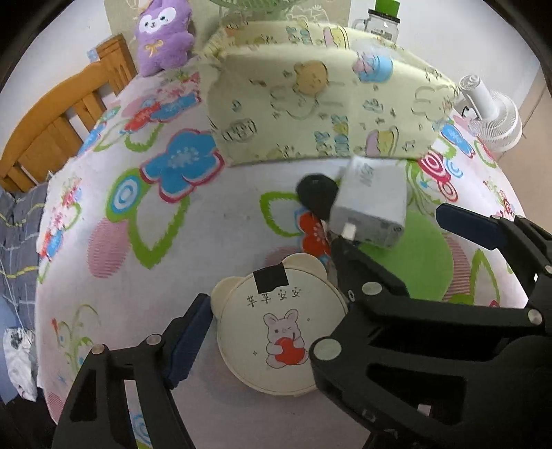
The spot at pixel (x=420, y=204) is how far from the camera? No need to be exact.
Approx. 15 centimeters.
What's the camera's distance to the spot at pixel (x=215, y=196)? No need to be exact.
Approx. 15 centimeters.
How far is the spot at pixel (x=446, y=246) from where the picture was taken? No need to be exact.
Approx. 13 centimeters.
the spot at pixel (x=148, y=286) vs the spot at pixel (x=304, y=82), which is further away
The spot at pixel (x=148, y=286).
Depth of the spot at pixel (x=198, y=253) from the viewer? No need to be exact.
Approx. 14 centimeters.
